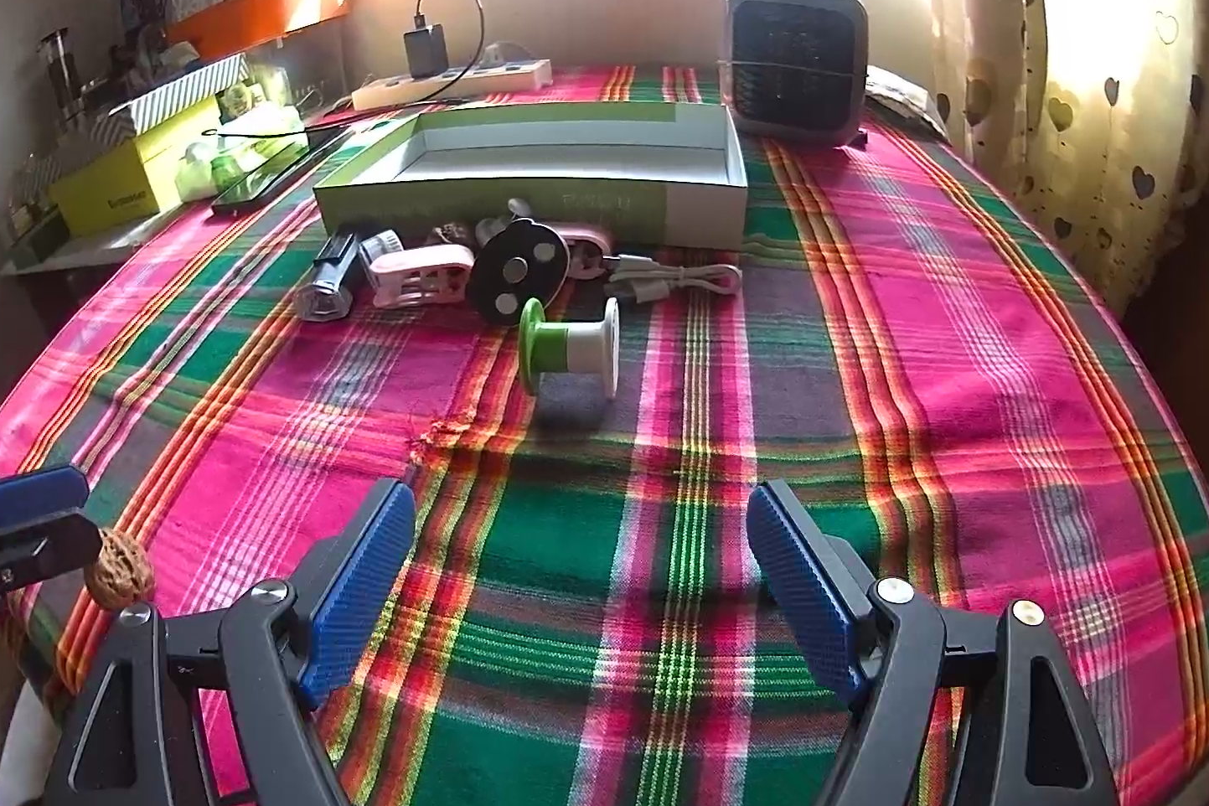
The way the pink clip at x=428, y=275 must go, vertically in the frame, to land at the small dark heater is up.
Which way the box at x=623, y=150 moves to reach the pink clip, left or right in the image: left.
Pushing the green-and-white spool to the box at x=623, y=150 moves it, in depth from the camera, farther
